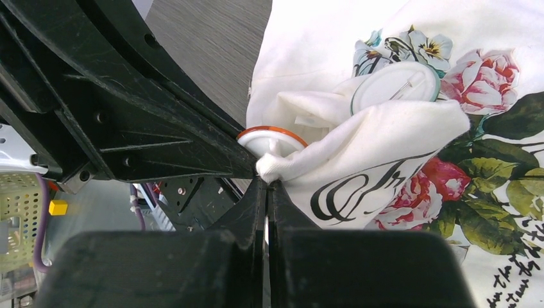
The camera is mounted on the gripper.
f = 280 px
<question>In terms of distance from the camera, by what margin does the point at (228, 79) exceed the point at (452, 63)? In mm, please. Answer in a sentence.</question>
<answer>Depth difference is 151 mm.</answer>
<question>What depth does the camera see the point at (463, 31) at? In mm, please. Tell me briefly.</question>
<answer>Estimated at 207 mm.</answer>
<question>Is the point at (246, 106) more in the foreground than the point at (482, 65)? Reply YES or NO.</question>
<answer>NO</answer>
